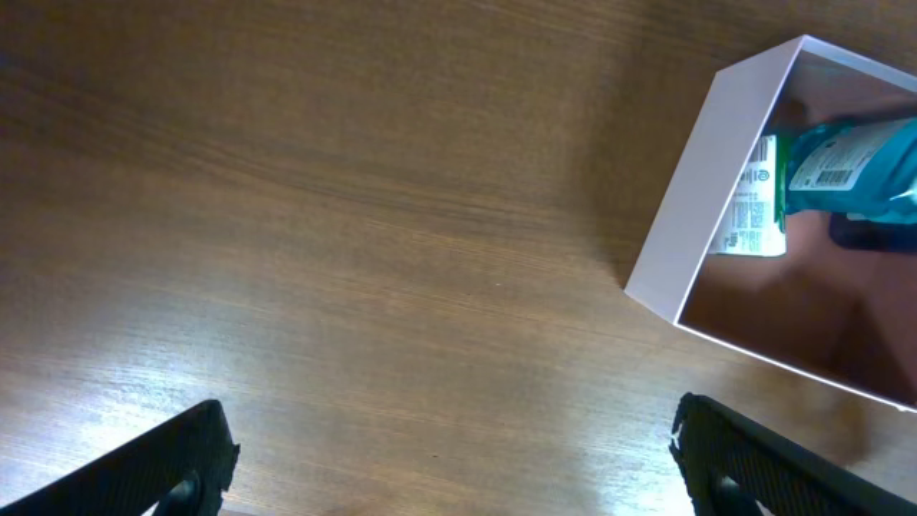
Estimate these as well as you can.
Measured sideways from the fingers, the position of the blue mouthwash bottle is 25.0 centimeters to the right.
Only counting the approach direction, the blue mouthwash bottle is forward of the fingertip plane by 21.9 centimeters.
